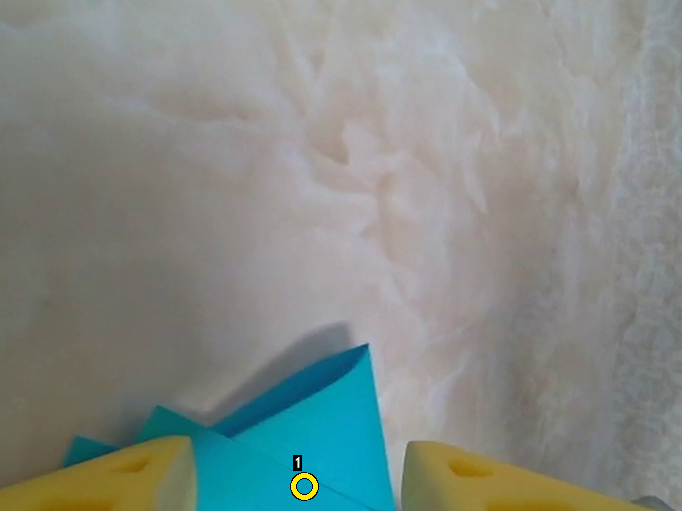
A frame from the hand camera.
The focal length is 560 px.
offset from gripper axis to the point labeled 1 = 0.0 inches right, 0.8 inches down.
